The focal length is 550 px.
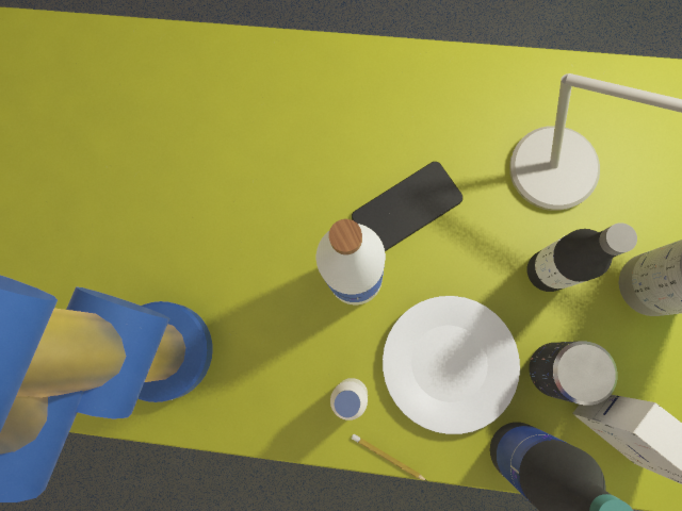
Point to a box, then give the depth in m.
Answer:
(638, 432), 0.567 m

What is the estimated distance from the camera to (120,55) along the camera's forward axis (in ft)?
2.85

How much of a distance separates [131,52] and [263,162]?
0.931 ft

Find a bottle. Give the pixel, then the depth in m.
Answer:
[579,257], 0.612 m

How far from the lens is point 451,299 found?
759mm

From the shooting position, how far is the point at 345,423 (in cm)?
75.5

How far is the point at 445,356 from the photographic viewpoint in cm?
75.9

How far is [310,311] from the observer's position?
30.87 inches

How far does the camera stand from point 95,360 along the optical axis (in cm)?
50.8

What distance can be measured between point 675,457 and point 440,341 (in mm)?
299

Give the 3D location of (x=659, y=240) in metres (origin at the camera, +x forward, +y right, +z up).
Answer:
(0.774, 0.447, 0.022)

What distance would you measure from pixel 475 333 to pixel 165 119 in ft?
1.84

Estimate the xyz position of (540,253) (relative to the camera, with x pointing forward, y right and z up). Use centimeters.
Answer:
(72.5, 26.3, 0.2)

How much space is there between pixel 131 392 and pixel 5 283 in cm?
22.9

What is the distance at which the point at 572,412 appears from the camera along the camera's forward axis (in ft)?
2.43

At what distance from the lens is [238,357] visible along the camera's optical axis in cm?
77.9

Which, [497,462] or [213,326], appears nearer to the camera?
[497,462]

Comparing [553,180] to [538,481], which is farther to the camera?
[553,180]

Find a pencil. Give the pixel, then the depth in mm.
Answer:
(388,457), 738 mm

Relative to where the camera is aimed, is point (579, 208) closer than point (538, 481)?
No
